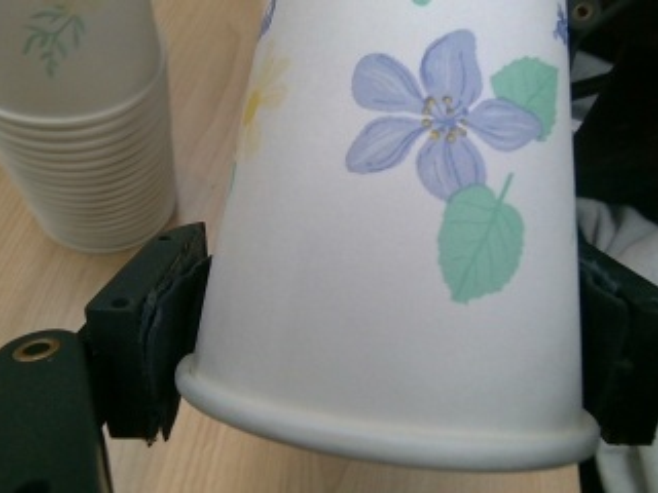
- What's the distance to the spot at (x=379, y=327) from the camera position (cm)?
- 5.1 cm
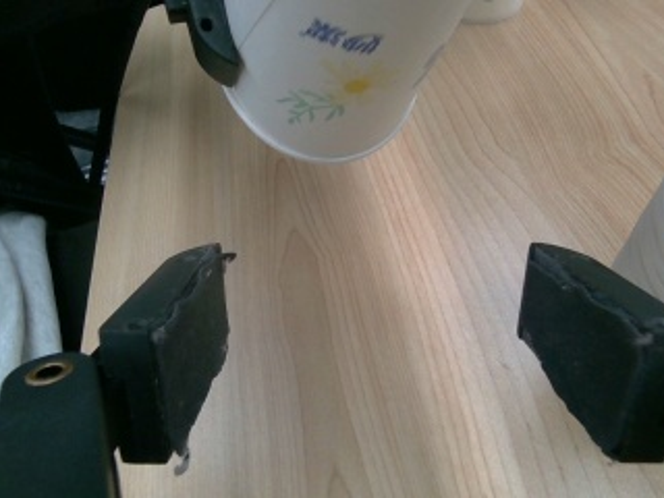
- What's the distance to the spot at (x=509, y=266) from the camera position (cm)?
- 21.7 cm
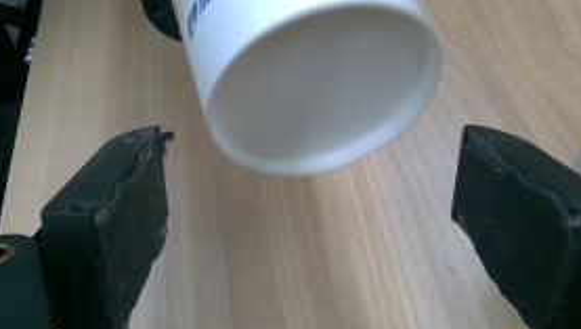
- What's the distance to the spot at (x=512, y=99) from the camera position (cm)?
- 22.4 cm
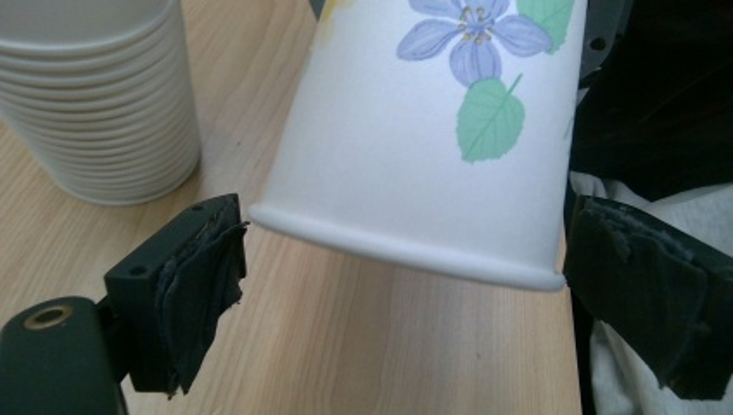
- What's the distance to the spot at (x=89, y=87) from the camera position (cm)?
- 12.1 cm
